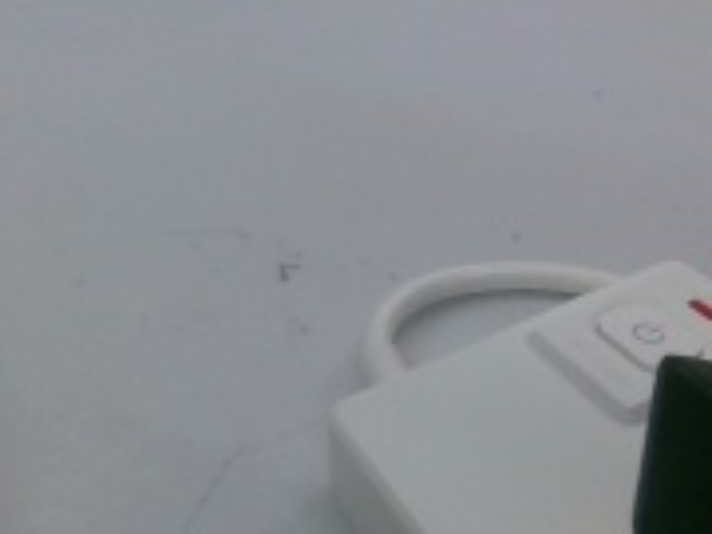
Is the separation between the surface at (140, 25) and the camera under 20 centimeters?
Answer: no
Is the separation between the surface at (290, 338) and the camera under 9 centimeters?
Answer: no
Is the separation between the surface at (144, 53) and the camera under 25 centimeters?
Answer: no
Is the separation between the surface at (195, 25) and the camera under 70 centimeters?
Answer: yes
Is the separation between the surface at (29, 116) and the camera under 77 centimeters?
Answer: yes
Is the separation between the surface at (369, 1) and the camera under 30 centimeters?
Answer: no
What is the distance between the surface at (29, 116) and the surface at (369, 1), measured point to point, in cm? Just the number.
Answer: 15.2
